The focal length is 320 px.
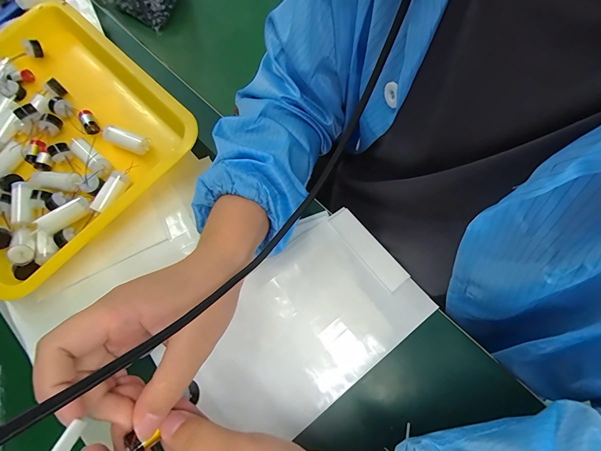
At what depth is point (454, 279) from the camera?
0.943ft

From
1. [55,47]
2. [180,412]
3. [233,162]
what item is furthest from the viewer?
[55,47]

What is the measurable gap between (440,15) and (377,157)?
0.142 meters

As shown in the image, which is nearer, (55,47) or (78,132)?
(78,132)

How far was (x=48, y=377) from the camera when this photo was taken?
0.544 ft

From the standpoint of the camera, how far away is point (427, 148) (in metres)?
0.249

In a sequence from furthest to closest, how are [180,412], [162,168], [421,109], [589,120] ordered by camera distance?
[162,168], [421,109], [180,412], [589,120]

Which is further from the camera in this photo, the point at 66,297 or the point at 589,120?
the point at 66,297

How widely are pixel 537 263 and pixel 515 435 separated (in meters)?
0.122

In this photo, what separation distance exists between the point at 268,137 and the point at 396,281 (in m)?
0.204

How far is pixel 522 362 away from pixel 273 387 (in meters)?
0.232

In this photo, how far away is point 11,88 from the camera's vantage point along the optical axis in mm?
408

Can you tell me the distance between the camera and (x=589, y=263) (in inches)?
6.69

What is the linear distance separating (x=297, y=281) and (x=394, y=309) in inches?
4.16

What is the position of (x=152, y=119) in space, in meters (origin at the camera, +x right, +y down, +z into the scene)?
(-0.178, -0.128, 0.388)

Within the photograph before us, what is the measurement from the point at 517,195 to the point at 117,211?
335mm

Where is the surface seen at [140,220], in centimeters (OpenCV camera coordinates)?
(-17.4, -0.5, 35.0)

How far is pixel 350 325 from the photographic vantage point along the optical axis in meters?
0.332

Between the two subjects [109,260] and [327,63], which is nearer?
[327,63]

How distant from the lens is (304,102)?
335 millimetres

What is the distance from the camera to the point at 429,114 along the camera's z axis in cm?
23.4

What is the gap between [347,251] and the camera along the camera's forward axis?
357mm

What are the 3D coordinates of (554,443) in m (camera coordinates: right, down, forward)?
(0.161, 0.139, 0.205)
